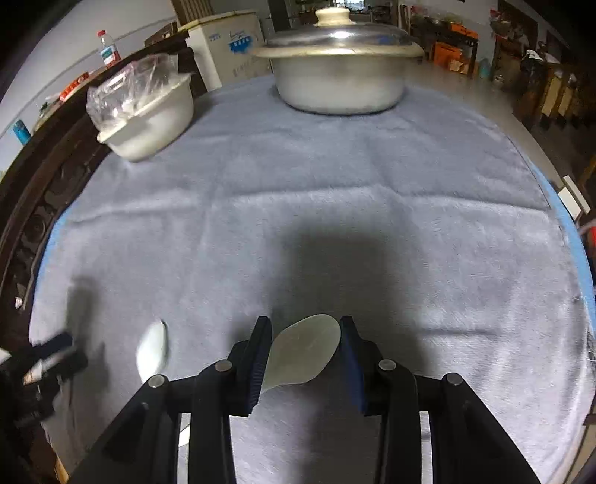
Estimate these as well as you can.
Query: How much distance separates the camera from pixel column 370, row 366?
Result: The camera is 0.078 m from pixel column 370, row 366.
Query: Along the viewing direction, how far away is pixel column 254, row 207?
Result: It's roughly 0.172 m from the lens.
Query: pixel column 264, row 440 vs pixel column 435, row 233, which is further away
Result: It's pixel column 435, row 233.
